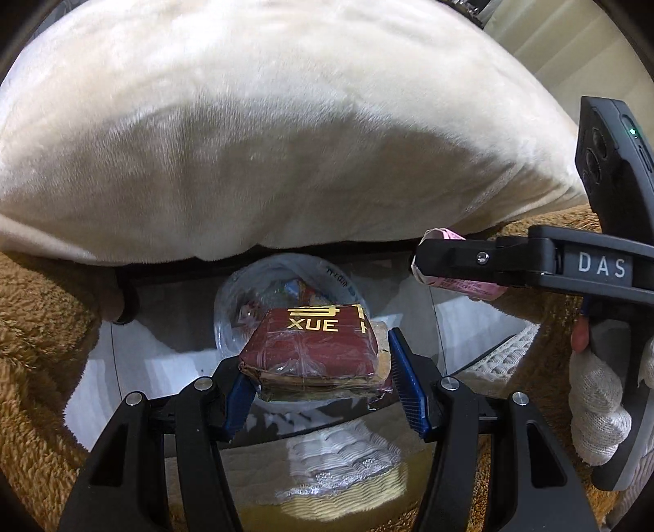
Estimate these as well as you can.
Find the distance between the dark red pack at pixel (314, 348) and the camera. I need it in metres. 0.093m.
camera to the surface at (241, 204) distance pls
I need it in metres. 0.147m.
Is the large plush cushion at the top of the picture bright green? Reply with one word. No
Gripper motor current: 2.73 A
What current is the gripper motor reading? The gripper motor current reads 2.73 A.
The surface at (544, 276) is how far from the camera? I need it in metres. 0.062m.
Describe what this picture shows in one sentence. A black gripper with blue pads holds a dark red packet above a clear plastic container on the floor, with a cream plush cushion, brown fluffy fabric and a gloved hand holding another gripper around it.
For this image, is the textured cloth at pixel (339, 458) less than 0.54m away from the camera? Yes.
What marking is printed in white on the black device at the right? The letters "DAS"
